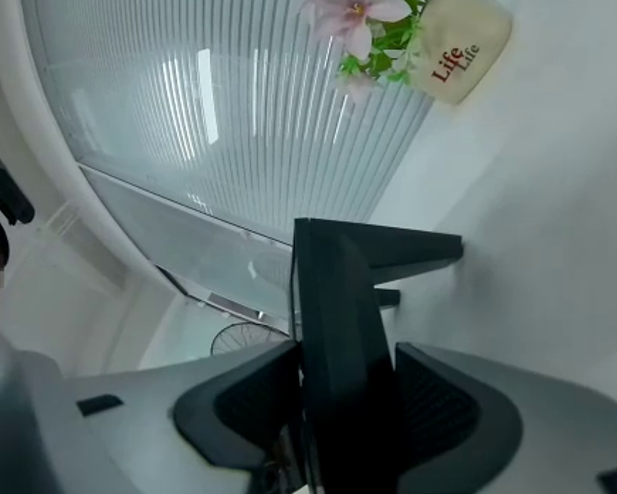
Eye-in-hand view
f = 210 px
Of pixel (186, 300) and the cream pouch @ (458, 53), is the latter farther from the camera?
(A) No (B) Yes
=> (A)
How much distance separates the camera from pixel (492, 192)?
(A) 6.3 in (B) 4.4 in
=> (B)
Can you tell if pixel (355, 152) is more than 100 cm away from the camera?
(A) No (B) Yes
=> (A)
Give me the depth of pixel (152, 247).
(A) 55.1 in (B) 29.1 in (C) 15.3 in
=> (A)
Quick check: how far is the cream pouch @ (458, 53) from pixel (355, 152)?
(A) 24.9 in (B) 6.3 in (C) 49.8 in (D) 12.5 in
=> (D)
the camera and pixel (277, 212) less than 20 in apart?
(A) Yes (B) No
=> (B)
